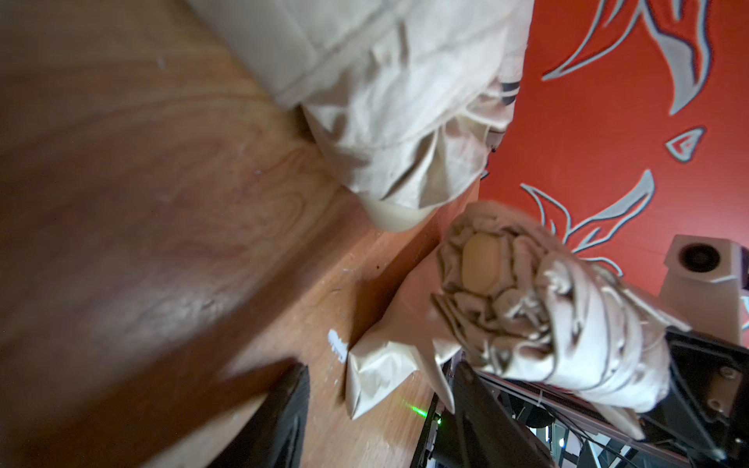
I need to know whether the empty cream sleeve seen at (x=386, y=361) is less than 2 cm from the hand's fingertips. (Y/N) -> N.
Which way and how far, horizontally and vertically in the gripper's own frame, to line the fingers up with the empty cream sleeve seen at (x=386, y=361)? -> Right by 0.4 cm, then down by 3.6 cm.
